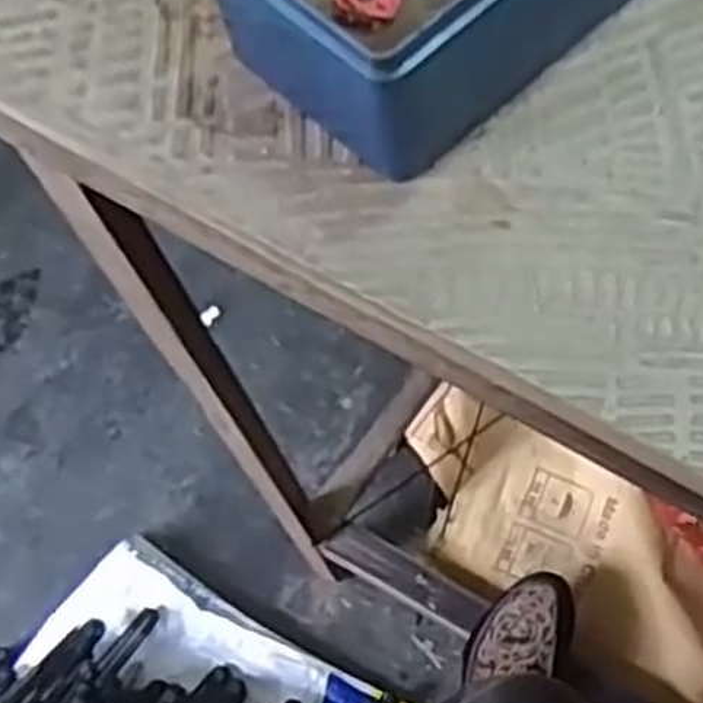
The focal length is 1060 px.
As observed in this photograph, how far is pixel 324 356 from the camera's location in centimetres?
128.5

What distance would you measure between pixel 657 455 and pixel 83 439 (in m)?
1.05

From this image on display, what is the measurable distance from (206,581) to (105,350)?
0.33 metres

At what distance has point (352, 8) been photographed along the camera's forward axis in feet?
1.38

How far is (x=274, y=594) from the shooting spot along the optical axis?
3.838 feet

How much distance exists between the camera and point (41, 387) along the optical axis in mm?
1346

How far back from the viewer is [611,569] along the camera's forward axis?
987 mm

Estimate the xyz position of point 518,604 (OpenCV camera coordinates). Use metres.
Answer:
(0.149, 0.226, 0.924)

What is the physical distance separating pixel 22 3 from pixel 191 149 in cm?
10.1

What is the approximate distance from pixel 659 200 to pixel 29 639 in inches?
39.41

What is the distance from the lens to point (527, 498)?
3.406 ft

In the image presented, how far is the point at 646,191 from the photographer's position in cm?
37.7

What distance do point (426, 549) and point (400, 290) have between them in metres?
0.72

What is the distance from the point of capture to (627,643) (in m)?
0.97

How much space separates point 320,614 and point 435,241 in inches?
33.10

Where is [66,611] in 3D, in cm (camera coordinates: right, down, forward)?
(-29.5, 28.0, 118.7)

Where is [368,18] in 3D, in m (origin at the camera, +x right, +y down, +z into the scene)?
(0.009, -0.126, 0.421)

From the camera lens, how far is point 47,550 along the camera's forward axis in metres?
1.24
